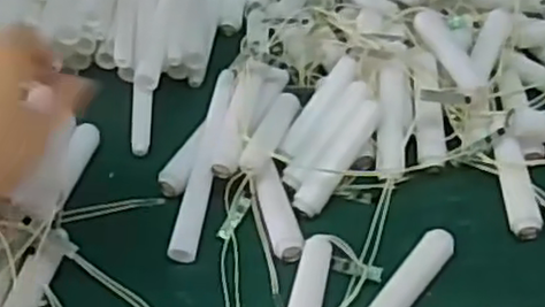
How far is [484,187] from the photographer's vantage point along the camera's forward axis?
520 mm

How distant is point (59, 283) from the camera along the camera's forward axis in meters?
0.478

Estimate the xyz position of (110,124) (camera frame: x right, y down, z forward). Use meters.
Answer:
(-0.117, -0.021, 0.570)

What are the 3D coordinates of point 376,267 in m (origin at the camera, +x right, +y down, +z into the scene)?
(0.063, 0.069, 0.468)

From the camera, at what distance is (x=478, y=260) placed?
477mm

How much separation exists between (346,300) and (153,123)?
20.0cm

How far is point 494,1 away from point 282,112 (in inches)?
7.86

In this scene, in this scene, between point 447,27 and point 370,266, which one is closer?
point 370,266

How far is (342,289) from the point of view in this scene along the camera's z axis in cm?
46.8

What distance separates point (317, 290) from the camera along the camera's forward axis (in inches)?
18.02

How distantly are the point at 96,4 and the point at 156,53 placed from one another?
0.217 ft

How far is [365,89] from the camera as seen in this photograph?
0.541 m

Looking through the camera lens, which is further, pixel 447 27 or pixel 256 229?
pixel 447 27

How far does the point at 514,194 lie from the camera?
0.499m

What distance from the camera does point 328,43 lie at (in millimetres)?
578

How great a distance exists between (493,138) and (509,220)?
0.061 m

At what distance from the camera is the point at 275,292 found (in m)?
0.470

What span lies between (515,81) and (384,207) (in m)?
0.164

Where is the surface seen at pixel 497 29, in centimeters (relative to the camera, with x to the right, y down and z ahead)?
(16.9, -9.3, 57.6)

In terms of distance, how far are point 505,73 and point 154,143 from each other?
0.877ft
